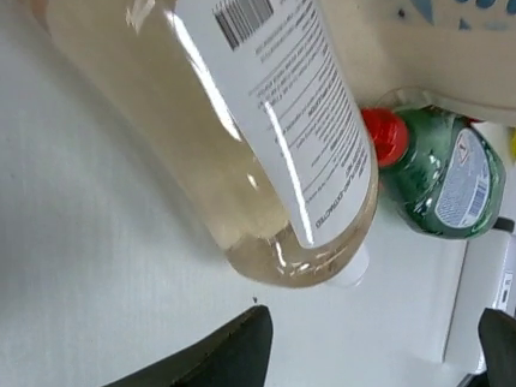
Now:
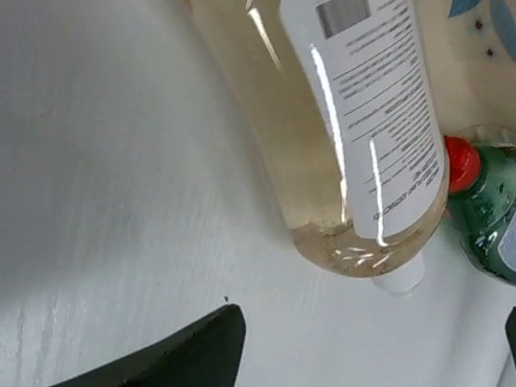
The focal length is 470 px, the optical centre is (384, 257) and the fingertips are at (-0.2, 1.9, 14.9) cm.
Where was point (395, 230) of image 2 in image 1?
[338, 231]
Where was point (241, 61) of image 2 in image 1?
[133, 87]
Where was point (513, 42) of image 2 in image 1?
[424, 2]
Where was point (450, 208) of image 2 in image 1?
[383, 181]
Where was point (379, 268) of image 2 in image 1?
[328, 269]
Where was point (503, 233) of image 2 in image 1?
[438, 195]
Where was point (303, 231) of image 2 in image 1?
[238, 251]
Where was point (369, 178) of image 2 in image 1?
[304, 187]
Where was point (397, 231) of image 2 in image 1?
[340, 232]
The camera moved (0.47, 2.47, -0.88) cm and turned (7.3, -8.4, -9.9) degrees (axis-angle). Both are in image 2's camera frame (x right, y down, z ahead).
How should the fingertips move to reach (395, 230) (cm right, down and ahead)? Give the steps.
Match in image 1: (338, 231)
Lens distortion: small
Corrected for the turn = (338, 231) rotated by (-7.3, 8.4, 9.9) degrees = (407, 289)
Parallax in y = 289 - 230 = 59 px
Pixels from centre = 289 - 257 = 32 px
Depth = (focal length · move down - pixels from centre · move ahead) / parallax = (470 · 2.47 - 32 · (-0.88)) / 59 = (1160.9 - (-28.16)) / 59 = 1189.06 / 59 = 20.2 cm
Right of the camera = (x - centre x) · depth / focal length = (395 - 384) · 20.2 / 470 = 0.5 cm
Down from the camera = (y - centre y) · depth / focal length = (230 - 257) · 20.2 / 470 = -1.2 cm
Offset = (right, down, depth) - fingertips = (0.5, -1.2, 20.2) - (-0.2, 1.9, 14.9) = (0.7, -3.1, 5.3) cm
Between the fingers? no
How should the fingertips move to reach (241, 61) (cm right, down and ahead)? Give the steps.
Match in image 1: (133, 87)
Lens distortion: small
Corrected for the turn = (133, 87) rotated by (-7.3, 8.4, 9.9) degrees = (247, 129)
Parallax in y = 129 - 61 = 68 px
Pixels from centre = 129 - 257 = -128 px
Depth = (focal length · move down - pixels from centre · move ahead) / parallax = (470 · 2.47 - (-128) · (-0.88)) / 68 = (1160.9 - 112.64) / 68 = 1048.26 / 68 = 15.4 cm
Right of the camera = (x - centre x) · depth / focal length = (241 - 384) · 15.4 / 470 = -4.7 cm
Down from the camera = (y - centre y) · depth / focal length = (61 - 257) · 15.4 / 470 = -6.4 cm
Offset = (right, down, depth) - fingertips = (-4.7, -6.4, 15.4) - (-0.2, 1.9, 14.9) = (-4.5, -8.3, 0.5) cm
Between the fingers? no
